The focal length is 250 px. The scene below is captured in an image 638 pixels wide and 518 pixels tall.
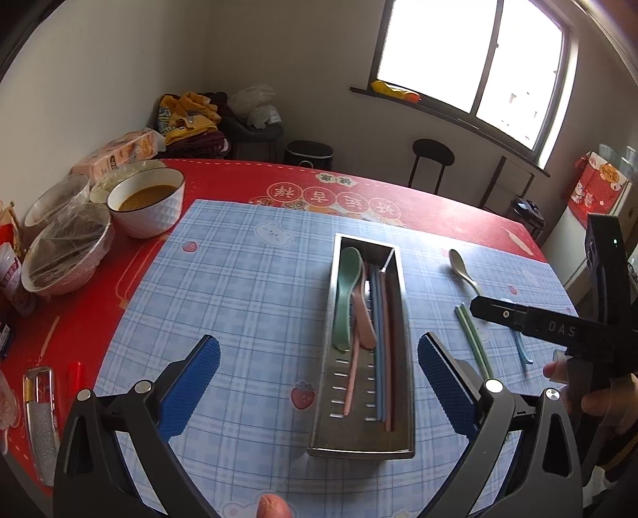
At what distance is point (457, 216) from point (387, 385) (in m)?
0.51

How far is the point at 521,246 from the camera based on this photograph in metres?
0.54

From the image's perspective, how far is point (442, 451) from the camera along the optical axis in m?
0.18

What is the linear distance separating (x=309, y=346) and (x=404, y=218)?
357 millimetres

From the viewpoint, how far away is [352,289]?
0.31 meters

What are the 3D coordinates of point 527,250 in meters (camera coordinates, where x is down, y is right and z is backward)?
(-0.045, 0.629, -0.533)

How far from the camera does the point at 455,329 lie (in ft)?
1.01

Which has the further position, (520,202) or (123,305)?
(520,202)

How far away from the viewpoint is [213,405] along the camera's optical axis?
0.20m

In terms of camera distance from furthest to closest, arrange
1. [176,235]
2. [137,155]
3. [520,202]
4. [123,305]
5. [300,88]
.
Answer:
[520,202] > [300,88] > [137,155] > [176,235] > [123,305]

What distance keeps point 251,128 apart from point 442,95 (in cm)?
111.3

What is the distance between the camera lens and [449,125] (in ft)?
3.44

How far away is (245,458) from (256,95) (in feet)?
3.73

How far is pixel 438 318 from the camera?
0.32 m

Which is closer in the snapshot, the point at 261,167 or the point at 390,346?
the point at 390,346

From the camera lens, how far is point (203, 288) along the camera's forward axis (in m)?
0.30

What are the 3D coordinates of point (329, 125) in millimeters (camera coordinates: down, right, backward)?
(-713, 62, -1114)

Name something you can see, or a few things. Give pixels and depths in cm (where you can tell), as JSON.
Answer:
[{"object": "plastic-covered bowls", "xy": [66, 249]}, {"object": "red table cover", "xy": [459, 211], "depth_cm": 58.4}, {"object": "bright window", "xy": [475, 60]}, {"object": "blue chopsticks", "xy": [380, 334], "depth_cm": 28.6}, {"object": "black stool", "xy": [433, 154], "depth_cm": 110.5}]
